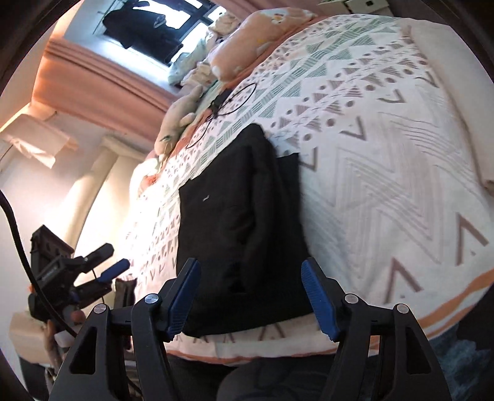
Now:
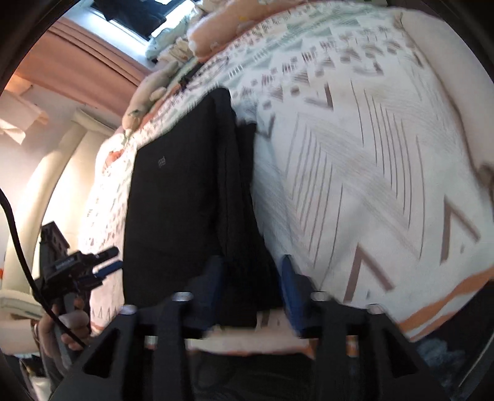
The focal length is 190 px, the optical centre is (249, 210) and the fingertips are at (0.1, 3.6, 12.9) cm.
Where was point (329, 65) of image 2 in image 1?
[357, 93]
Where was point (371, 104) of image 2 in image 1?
[397, 134]
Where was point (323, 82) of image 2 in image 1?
[355, 114]
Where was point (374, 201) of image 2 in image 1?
[404, 221]
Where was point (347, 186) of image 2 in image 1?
[383, 210]
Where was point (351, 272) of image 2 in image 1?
[388, 280]
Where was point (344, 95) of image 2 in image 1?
[373, 125]
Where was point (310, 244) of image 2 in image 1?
[358, 260]
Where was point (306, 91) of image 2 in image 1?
[340, 122]
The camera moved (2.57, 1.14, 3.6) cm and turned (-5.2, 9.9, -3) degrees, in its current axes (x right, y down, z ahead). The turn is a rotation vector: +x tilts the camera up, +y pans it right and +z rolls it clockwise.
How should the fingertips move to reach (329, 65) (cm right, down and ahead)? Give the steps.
In image 1: (357, 93)
Lens distortion: too large to triangulate
Depth: about 18.3 cm
Right of the camera: about 10.9 cm
Down from the camera: about -19.8 cm
Offset = (right, down, depth) - fingertips = (10.9, -19.8, 18.3) - (0.1, 3.6, 12.9) = (10.8, -23.4, 5.4) cm
Between the fingers? no
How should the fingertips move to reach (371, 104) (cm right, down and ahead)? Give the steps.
In image 1: (397, 134)
Lens distortion: too large to triangulate
Depth: about 13.4 cm
Right of the camera: about 11.9 cm
Down from the camera: about -10.3 cm
Offset = (right, down, depth) - fingertips = (11.9, -10.3, 13.4) - (0.1, 3.6, 12.9) = (11.8, -13.9, 0.5) cm
Between the fingers? no
